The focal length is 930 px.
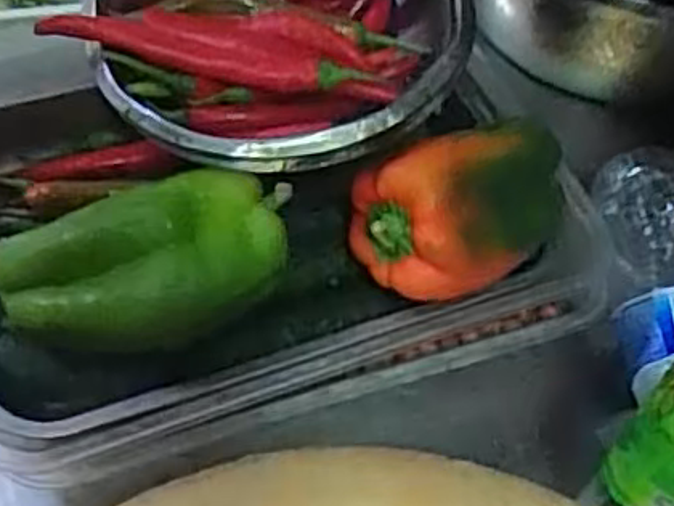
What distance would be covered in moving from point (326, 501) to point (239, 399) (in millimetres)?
60

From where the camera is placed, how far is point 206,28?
48.7 centimetres

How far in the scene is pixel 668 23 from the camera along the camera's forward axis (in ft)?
2.103

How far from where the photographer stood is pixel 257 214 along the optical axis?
1.455 feet

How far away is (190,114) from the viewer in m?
0.468

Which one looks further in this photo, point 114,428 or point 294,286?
point 294,286

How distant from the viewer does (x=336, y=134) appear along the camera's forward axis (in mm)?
440

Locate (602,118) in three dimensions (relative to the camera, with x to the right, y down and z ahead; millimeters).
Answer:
(208, -107, 746)

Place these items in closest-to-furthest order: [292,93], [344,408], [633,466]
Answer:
[633,466] < [292,93] < [344,408]

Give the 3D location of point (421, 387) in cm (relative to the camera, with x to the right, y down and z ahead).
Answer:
(4.7, 7.6, 54.3)

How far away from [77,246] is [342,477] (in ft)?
0.533

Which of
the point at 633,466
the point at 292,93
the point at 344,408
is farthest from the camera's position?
the point at 344,408

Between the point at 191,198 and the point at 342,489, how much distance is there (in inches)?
5.93

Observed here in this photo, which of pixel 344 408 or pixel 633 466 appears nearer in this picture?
pixel 633 466

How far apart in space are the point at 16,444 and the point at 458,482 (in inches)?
7.99

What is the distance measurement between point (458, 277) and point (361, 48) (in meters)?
0.136

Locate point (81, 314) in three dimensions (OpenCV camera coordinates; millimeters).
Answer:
(-117, 28, 420)

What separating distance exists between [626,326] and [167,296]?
0.923 ft

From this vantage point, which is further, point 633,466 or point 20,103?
point 20,103

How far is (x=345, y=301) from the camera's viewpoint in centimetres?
50.1

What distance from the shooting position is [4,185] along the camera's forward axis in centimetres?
51.1

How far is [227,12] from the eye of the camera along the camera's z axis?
50.7cm

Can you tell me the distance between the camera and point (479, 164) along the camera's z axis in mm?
463
